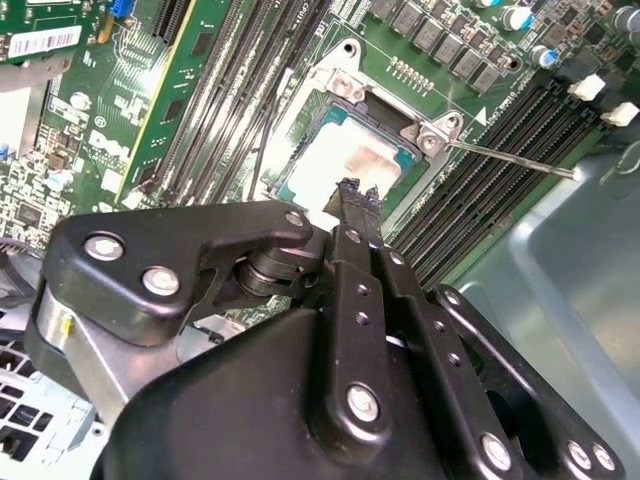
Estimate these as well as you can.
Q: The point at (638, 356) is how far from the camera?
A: It's 12.8 cm away.
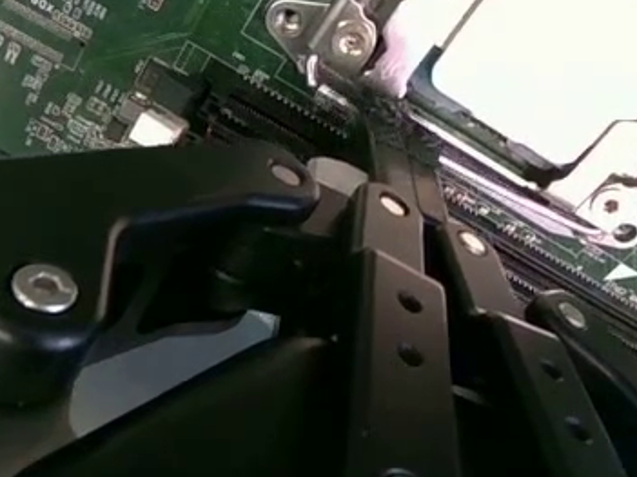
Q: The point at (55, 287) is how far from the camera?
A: It's 7.3 cm away.
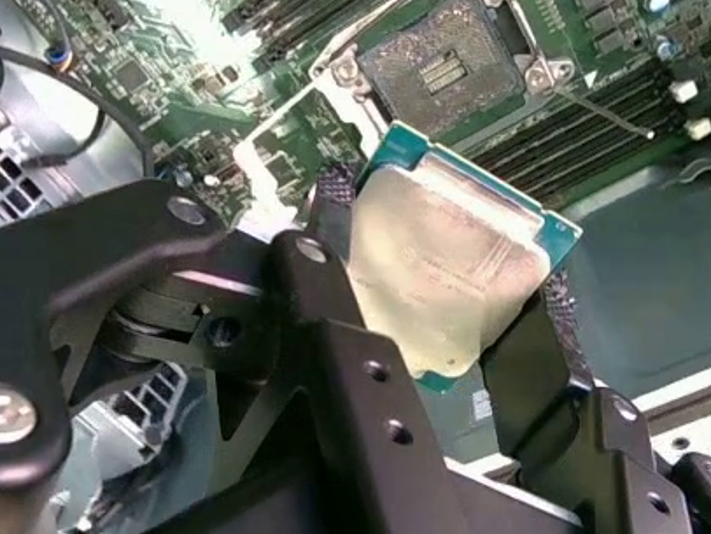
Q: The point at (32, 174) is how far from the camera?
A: It's 36.4 cm away.
